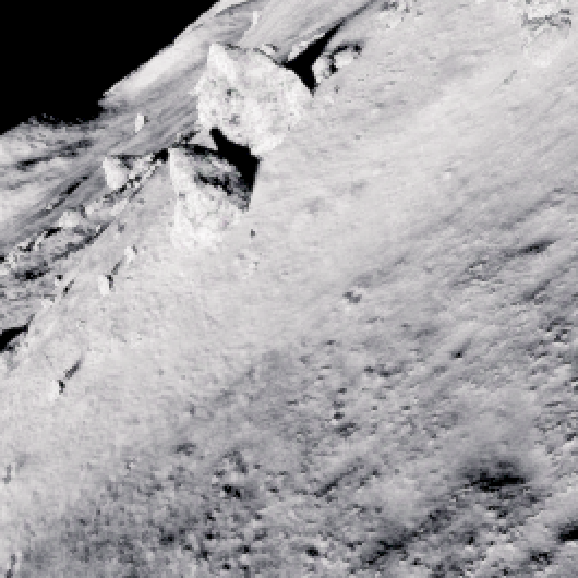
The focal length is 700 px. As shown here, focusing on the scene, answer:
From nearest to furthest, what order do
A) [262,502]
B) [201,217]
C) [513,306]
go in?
[513,306]
[262,502]
[201,217]

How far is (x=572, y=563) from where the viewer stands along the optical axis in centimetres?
586

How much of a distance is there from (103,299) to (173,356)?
20.8ft

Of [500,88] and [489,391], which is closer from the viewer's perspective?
[489,391]

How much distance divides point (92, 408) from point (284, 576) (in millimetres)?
12336

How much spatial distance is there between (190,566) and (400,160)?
33.0 feet

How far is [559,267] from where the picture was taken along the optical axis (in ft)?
30.8

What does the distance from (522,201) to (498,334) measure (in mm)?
3099

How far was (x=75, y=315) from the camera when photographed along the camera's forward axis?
2605cm

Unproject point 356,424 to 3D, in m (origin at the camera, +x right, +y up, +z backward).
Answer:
(1.12, -2.15, -10.99)

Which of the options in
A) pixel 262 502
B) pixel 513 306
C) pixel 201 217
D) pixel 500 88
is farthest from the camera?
pixel 201 217

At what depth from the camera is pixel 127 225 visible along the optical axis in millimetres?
27475

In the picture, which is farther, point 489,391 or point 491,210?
point 491,210

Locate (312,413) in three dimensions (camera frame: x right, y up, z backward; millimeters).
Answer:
(496, -2211, -12425)

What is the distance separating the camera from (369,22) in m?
22.8

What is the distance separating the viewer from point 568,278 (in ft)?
29.7

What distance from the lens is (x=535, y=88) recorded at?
1401cm

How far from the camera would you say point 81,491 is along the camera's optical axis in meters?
17.8

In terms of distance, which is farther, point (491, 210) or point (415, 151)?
point (415, 151)

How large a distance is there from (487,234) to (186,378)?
9251 millimetres

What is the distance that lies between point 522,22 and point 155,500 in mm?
13297

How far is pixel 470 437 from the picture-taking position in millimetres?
8396

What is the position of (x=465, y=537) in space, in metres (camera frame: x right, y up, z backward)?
(1.92, -2.69, -7.25)
